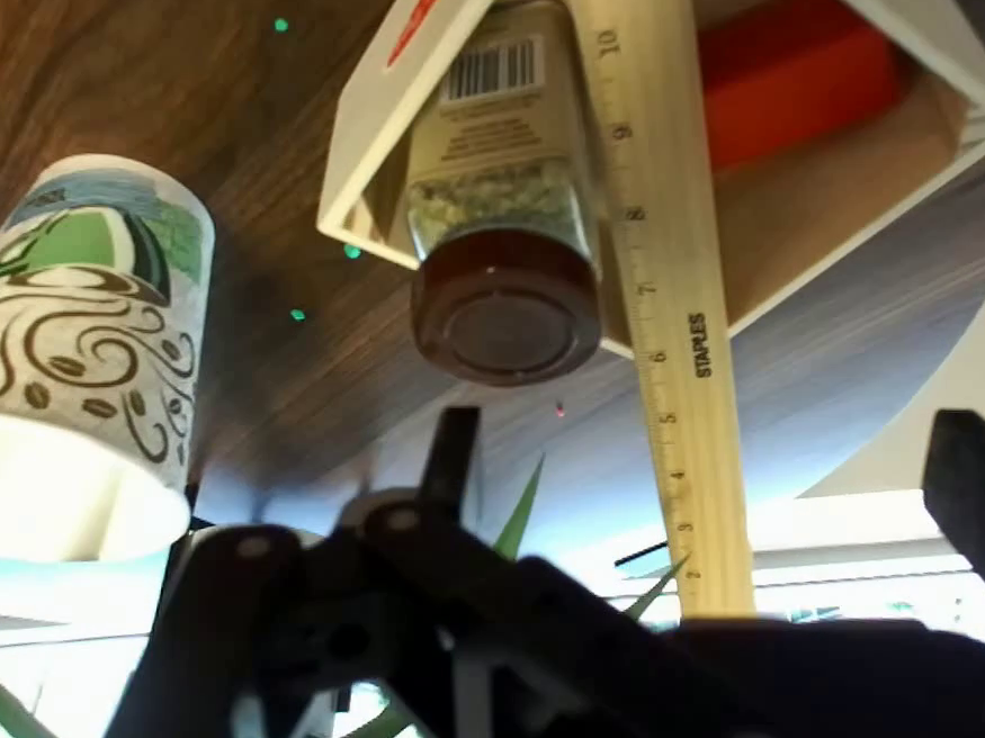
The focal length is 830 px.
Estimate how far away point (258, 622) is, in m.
0.09
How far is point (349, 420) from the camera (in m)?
0.42
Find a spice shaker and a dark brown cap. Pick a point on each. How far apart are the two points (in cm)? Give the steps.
Spice shaker: pixel (502, 194), depth ≈ 18.8 cm
Dark brown cap: pixel (502, 289), depth ≈ 17.4 cm
Offset across the image ≈ 2.3 cm
Depth offset = 18.8 − 17.4 = 1.4 cm
Distance = √(offset across the image² + depth offset²) = √(2.3² + 1.4²) = 2.7 cm
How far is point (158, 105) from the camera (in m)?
0.26
